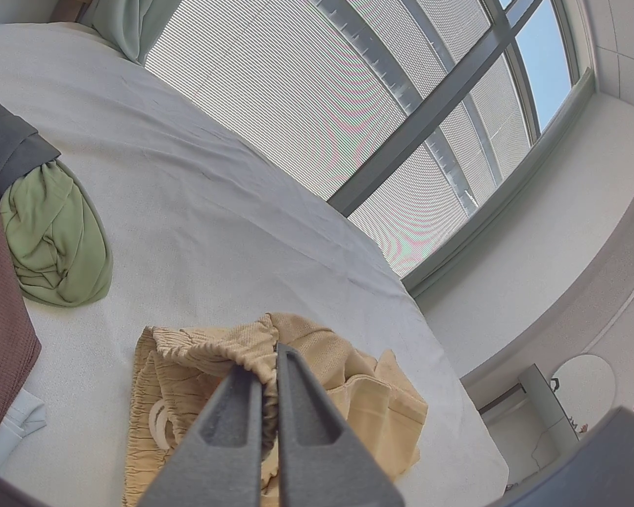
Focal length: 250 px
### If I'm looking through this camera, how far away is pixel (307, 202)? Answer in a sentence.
The depth of pixel (307, 202) is 41.3 in.

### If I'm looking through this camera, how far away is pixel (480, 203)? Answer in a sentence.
The depth of pixel (480, 203) is 76.0 in.

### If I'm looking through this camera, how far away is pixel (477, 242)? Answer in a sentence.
The depth of pixel (477, 242) is 76.1 in.

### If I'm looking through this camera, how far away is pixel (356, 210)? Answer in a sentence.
The depth of pixel (356, 210) is 60.7 in.

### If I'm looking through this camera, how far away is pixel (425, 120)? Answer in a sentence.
The depth of pixel (425, 120) is 51.3 in.

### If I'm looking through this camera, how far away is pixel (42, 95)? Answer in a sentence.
The depth of pixel (42, 95) is 7.7 in.

